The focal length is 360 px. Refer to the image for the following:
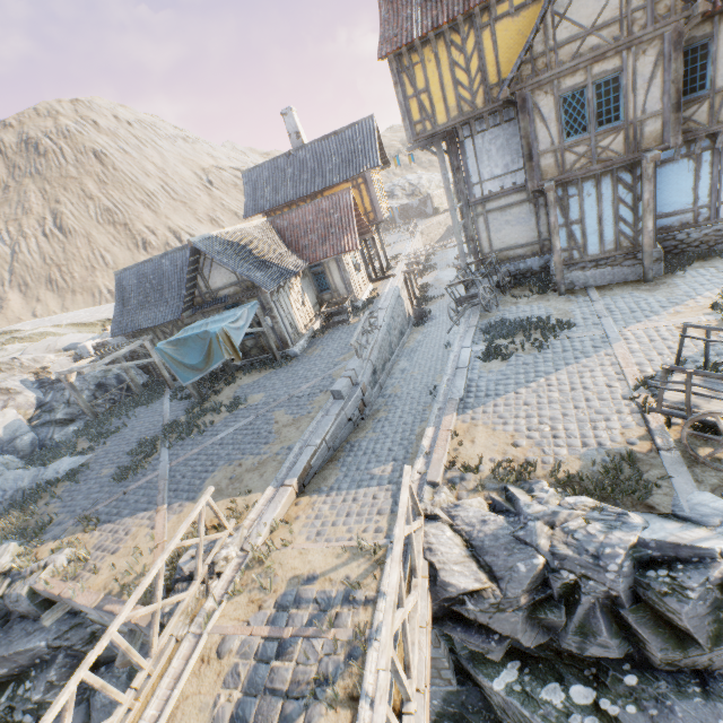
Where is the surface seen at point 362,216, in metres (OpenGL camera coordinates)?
(0.03, 8.92, -22.20)

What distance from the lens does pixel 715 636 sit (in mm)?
4762

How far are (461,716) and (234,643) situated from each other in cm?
530

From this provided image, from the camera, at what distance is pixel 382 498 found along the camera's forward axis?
788 centimetres

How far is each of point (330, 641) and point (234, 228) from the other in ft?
59.9

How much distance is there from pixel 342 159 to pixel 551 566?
24.5m

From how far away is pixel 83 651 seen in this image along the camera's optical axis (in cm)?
898

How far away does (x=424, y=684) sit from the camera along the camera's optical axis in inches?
177

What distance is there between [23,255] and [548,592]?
8618 centimetres

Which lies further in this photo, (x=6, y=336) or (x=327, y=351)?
(x=6, y=336)

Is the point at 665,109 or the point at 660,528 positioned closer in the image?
the point at 660,528

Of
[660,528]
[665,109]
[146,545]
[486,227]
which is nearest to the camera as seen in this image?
[660,528]

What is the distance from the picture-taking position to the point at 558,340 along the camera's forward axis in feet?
35.9

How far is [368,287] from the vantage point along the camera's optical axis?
24031mm

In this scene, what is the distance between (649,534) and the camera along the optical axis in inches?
203

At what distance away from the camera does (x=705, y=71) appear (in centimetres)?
1052

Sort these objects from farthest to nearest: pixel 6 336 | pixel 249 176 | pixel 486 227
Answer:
pixel 6 336 → pixel 249 176 → pixel 486 227

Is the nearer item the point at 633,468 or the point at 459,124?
the point at 633,468

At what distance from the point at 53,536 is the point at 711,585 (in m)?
14.8

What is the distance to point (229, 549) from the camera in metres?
7.29

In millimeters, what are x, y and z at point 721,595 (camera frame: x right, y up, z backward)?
(4669, -3042, -4691)

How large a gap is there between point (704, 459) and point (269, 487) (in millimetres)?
8648

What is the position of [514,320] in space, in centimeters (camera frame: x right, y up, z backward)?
(535, 144, -1264)
